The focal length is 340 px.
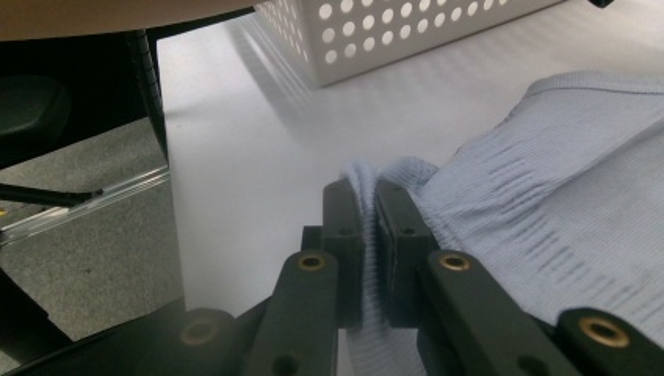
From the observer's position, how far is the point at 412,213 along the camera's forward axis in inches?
3.49

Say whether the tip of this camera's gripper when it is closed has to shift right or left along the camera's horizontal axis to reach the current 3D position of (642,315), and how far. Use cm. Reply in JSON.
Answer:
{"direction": "right", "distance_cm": 9.1}

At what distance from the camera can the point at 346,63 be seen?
0.809 feet

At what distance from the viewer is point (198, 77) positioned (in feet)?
0.977

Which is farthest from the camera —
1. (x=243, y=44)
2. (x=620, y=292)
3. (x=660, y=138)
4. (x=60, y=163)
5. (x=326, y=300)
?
(x=60, y=163)

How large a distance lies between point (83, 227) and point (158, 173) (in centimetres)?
31.5

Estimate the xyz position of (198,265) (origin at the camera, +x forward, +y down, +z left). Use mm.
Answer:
(168, 39, 66)

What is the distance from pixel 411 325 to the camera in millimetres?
81

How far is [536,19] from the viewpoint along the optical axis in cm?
28.0

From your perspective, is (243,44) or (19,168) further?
(19,168)

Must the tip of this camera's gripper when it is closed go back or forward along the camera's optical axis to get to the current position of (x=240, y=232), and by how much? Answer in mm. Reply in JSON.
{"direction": "forward", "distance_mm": 66}

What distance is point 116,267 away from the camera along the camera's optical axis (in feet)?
3.481

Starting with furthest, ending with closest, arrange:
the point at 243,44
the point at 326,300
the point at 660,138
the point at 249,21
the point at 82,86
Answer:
1. the point at 82,86
2. the point at 249,21
3. the point at 243,44
4. the point at 660,138
5. the point at 326,300

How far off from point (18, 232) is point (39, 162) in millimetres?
428

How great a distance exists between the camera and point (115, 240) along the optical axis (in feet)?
3.735

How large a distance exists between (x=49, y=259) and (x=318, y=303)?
144.2 cm

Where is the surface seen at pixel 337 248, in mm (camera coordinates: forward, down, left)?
(80, 14, -1)

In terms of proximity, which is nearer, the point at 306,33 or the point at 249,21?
the point at 306,33

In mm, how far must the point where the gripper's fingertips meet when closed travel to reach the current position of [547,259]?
85

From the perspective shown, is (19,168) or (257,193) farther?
(19,168)

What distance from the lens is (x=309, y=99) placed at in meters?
0.249

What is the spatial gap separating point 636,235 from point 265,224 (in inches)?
6.56

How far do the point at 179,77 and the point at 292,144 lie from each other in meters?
0.156

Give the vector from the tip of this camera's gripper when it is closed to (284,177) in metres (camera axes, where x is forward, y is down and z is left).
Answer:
(0.088, -0.012, 0.037)

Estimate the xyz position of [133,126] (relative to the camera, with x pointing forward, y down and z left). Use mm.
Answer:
(1589, -288, 927)

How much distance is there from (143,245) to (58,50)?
2.353ft

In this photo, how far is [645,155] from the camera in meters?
0.171
